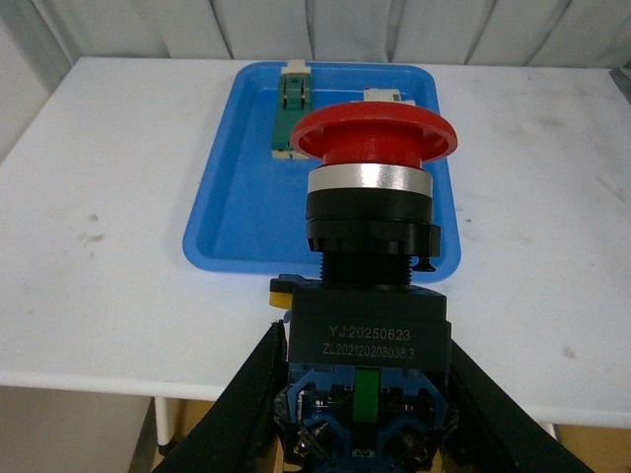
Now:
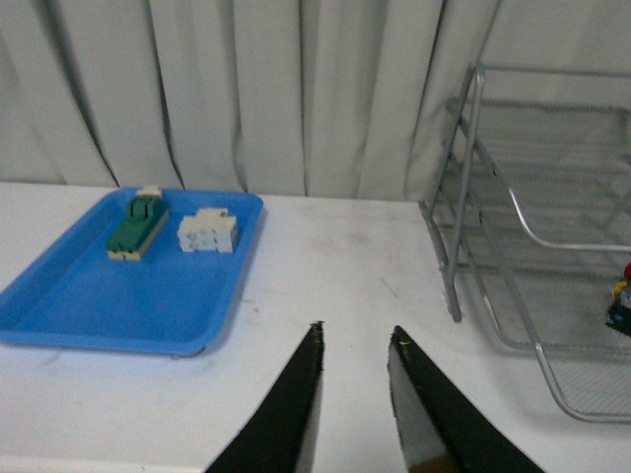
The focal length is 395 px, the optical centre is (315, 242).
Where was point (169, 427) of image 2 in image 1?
[178, 348]
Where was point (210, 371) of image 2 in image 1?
[215, 287]
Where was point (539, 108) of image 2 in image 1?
out of view
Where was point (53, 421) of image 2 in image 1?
[63, 343]
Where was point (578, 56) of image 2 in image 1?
out of view
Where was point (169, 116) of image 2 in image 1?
out of view
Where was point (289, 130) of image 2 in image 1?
out of view
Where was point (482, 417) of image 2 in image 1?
on the gripper
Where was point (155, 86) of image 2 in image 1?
out of view
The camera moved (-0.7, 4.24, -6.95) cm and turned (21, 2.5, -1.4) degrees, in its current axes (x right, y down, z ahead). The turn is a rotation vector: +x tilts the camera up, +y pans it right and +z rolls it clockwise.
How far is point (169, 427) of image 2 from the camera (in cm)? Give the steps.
Match in image 1: (178, 348)
Lens distortion: small
Without the rotation = (178, 348) rotated by (-21, -2.5, 1.4) degrees = (124, 529)
Shift in y = 529 - 427 = 102 px
Pixels from centre = 529 - 242 = 287 px
Depth = (focal length * move down - pixels from centre * move ahead) / shift = (395 * 4.24 - 287 * (-6.95)) / 102 = (1674.8 - (-1994.65)) / 102 = 3669.45 / 102 = 36.0 cm
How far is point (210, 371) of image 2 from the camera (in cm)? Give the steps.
Match in image 1: (215, 287)
Lens distortion: small
Without the rotation = (215, 287) rotated by (-21, -2.5, 1.4) degrees = (180, 446)
Shift in y = 446 - 371 = 75 px
Pixels from centre = 446 - 242 = 204 px
Depth = (focal length * move down - pixels from centre * move ahead) / shift = (395 * 4.24 - 204 * (-6.95)) / 75 = (1674.8 - (-1417.8)) / 75 = 3092.6 / 75 = 41.2 cm
